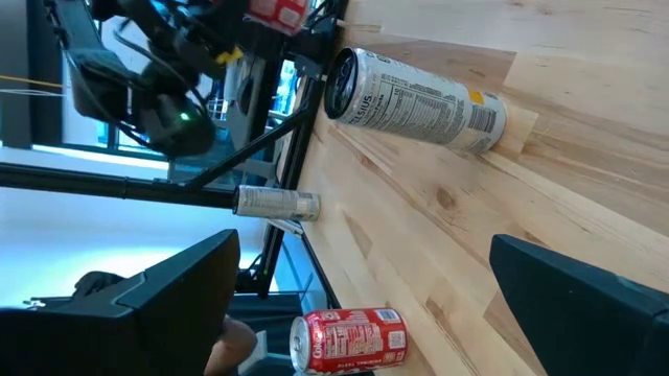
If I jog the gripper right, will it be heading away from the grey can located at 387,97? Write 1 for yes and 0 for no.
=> 0
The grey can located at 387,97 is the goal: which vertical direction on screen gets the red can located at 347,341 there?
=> up
